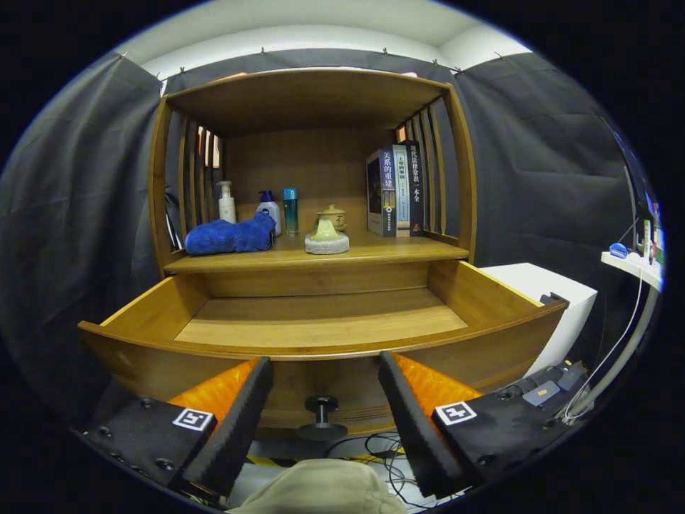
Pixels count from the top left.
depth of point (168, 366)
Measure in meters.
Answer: approximately 0.122 m
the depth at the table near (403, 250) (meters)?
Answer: approximately 0.369 m
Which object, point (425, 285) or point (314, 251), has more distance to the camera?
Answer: point (425, 285)
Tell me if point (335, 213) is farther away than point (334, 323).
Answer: yes
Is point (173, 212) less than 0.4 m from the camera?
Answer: no
